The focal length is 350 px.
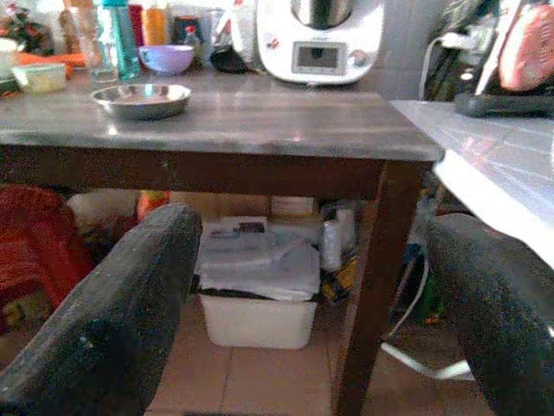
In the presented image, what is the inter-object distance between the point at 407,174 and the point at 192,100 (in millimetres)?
418

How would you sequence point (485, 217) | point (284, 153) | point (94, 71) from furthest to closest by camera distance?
point (94, 71) > point (284, 153) > point (485, 217)

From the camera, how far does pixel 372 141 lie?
1.587 ft

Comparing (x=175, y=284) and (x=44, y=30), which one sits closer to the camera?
(x=175, y=284)

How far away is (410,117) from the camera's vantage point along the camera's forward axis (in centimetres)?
63.7

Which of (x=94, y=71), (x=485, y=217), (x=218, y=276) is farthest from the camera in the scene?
(x=218, y=276)

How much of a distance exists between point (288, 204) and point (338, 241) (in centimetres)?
18.8

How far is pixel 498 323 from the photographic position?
2.72 inches

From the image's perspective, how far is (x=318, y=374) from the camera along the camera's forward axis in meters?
0.948

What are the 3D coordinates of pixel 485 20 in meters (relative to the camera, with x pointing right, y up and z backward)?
(0.459, 0.402, -0.764)

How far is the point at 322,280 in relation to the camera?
1.128m

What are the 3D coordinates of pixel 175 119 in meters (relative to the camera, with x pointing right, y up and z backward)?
(-0.159, 0.133, -0.551)

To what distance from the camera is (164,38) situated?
0.962 metres

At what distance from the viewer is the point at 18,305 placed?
1.028m

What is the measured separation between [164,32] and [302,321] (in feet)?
2.878

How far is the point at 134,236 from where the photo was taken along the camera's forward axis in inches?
3.10

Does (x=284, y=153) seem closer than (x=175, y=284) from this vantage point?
No

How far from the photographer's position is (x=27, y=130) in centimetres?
48.3

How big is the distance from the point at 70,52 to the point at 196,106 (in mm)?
592

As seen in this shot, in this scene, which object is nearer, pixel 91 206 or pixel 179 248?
pixel 179 248

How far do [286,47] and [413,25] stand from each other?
459 mm

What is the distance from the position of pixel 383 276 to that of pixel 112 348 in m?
0.582

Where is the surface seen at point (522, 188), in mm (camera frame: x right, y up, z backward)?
(265, 17, -375)
